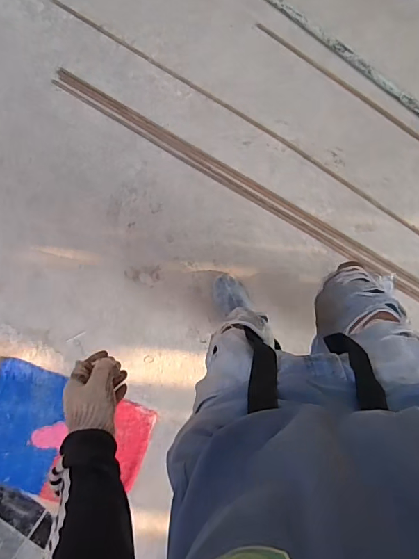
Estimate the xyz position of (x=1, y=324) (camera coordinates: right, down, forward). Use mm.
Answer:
(-788, 164, 1613)

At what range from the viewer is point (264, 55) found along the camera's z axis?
4.363 feet

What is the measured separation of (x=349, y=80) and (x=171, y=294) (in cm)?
95.4

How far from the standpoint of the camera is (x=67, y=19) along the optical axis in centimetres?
142.1

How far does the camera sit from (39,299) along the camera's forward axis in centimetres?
158.8

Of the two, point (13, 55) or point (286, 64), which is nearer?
point (286, 64)

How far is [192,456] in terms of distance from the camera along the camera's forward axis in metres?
0.439

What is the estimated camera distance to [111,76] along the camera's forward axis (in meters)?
1.432

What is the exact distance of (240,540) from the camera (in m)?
0.270

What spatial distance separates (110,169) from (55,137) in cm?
24.8

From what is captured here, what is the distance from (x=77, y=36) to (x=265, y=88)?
2.290 feet

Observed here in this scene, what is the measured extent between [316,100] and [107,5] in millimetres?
804

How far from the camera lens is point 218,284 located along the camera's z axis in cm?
146.5

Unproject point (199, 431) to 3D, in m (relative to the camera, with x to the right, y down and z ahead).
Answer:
(-0.010, 0.159, 0.460)

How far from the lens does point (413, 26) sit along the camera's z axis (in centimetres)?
130.9

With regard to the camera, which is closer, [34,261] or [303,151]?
[303,151]

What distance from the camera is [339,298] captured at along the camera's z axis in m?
0.758

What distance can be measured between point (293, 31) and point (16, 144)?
41.93 inches

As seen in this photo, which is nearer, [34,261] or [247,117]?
[247,117]

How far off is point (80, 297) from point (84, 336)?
14.4cm

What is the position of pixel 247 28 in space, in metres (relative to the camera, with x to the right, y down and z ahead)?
(0.124, -0.832, 1.325)
